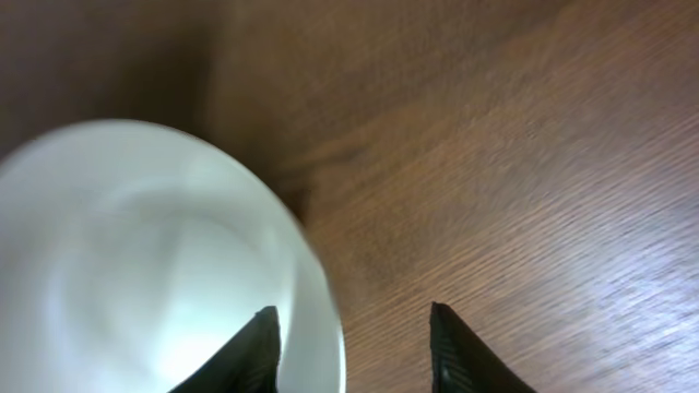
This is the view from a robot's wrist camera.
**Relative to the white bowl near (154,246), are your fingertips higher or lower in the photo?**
lower

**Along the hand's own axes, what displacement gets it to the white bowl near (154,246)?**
left by 10.5 cm; down by 3.4 cm; forward by 9.1 cm

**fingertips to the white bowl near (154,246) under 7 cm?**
no

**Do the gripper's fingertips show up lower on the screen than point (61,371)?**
no

